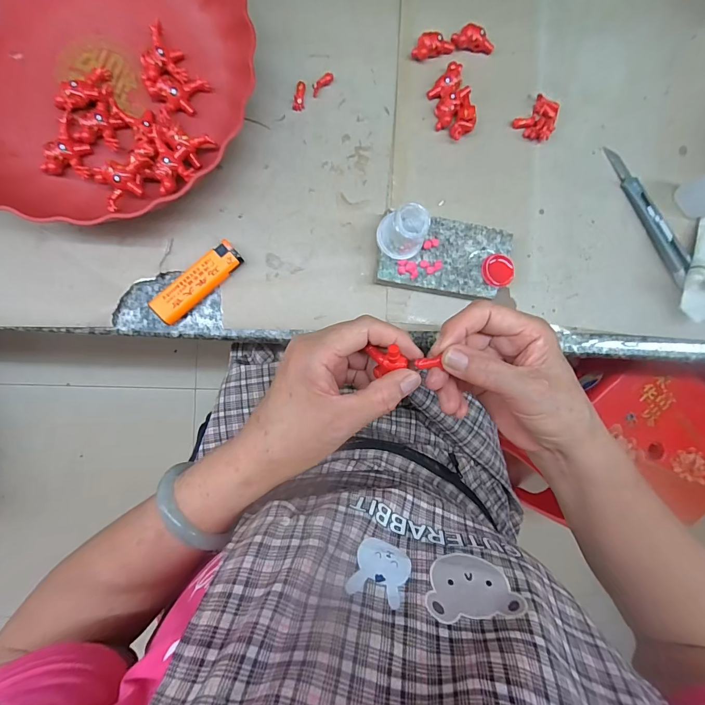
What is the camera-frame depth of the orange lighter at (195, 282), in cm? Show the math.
Edge pixels: (157, 316), (235, 249)
Real size across the line of sight ≈ 8.3 cm
Size in pixels = √((235 − 157)² + (316 − 249)²) = 103 px
Focal length ≈ 360 px
Depth = focal length × real size ÷ size in pixels = 360 × 8.3 ÷ 103 = 29.0 cm
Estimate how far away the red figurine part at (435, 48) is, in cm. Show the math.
Edge pixels: (410, 55), (453, 45)
Real size across the line of sight ≈ 3.8 cm
Size in pixels = √((453 − 410)² + (55 − 45)²) = 44 px
Depth = focal length × real size ÷ size in pixels = 360 × 3.8 ÷ 44 = 31.1 cm
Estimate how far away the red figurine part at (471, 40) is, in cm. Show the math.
Edge pixels: (449, 39), (493, 45)
Real size across the line of sight ≈ 3.8 cm
Size in pixels = √((493 − 449)² + (45 − 39)²) = 44 px
Depth = focal length × real size ÷ size in pixels = 360 × 3.8 ÷ 44 = 31.1 cm
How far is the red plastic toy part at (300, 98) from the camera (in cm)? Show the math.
Edge pixels: (300, 80), (297, 111)
Real size across the line of sight ≈ 2.6 cm
Size in pixels = √((300 − 297)² + (111 − 80)²) = 31 px
Depth = focal length × real size ÷ size in pixels = 360 × 2.6 ÷ 31 = 30.2 cm
